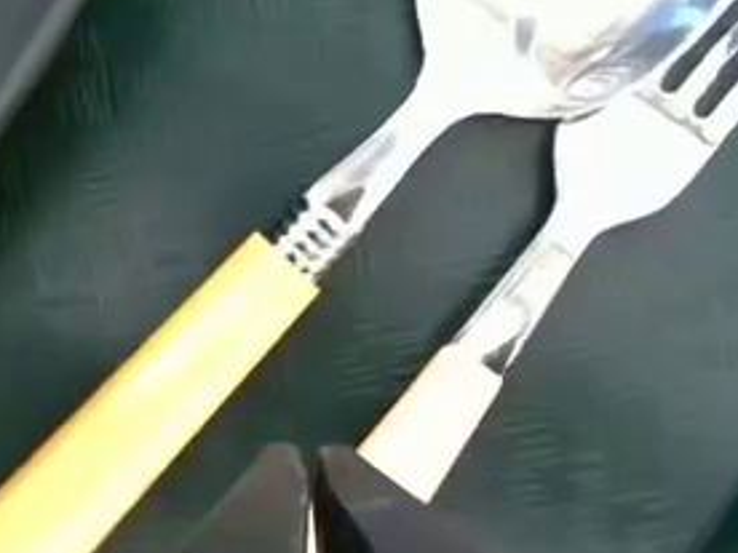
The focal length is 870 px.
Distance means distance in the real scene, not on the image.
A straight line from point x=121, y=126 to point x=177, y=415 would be 1.9 inches long.
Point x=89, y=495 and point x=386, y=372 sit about 2.0 inches from each other.
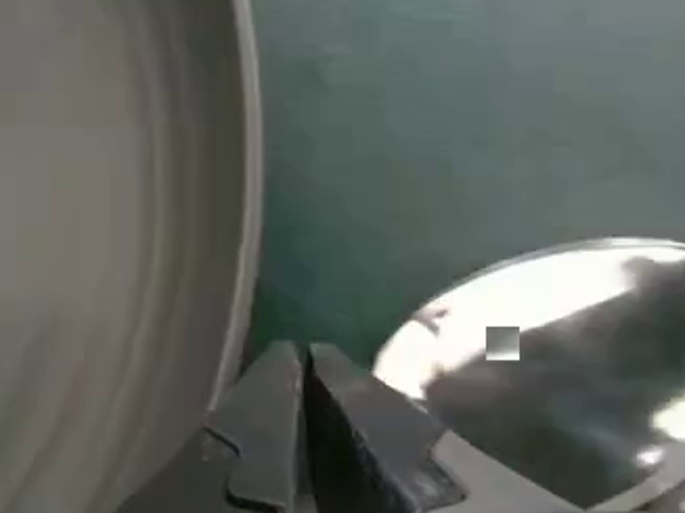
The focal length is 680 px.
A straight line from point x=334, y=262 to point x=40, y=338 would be 2.2 inches long.
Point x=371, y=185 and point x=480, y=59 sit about 1.3 inches from each other.
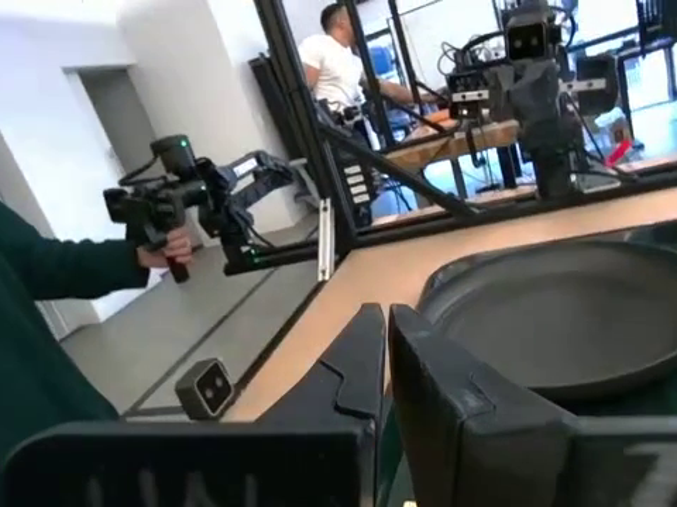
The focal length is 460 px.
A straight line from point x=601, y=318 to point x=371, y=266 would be 15.0 inches long.
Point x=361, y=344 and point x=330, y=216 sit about 28.8 inches from each other.
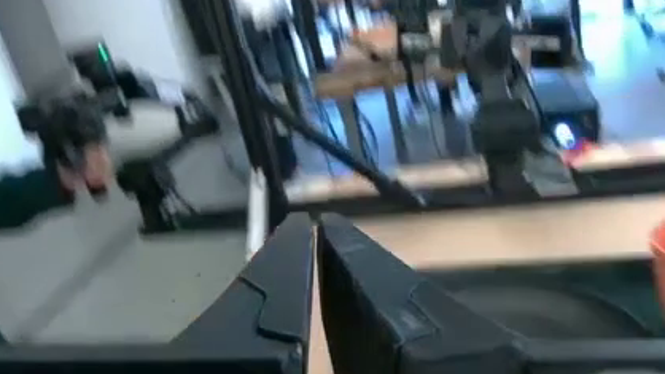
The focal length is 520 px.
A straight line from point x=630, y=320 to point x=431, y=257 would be 10.7 inches long.
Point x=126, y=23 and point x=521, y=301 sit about 127.6 inches from each other.
